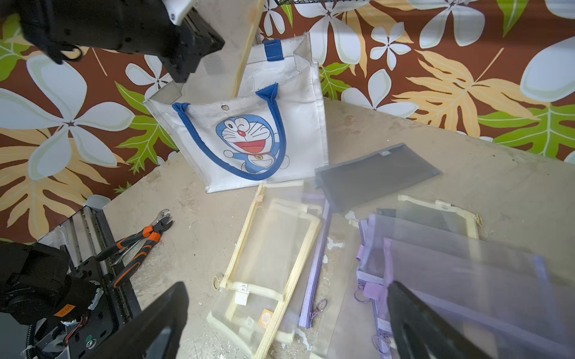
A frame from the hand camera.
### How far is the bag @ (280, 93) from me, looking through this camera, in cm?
Close to 31.6 cm.

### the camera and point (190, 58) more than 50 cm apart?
no

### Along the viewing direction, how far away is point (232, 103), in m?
Close to 0.320 m.

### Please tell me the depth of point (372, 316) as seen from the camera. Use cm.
I'd say 29.5 cm.

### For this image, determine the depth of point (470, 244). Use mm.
About 308 mm from the camera.

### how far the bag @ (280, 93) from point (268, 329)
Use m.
They're about 0.340 m apart.

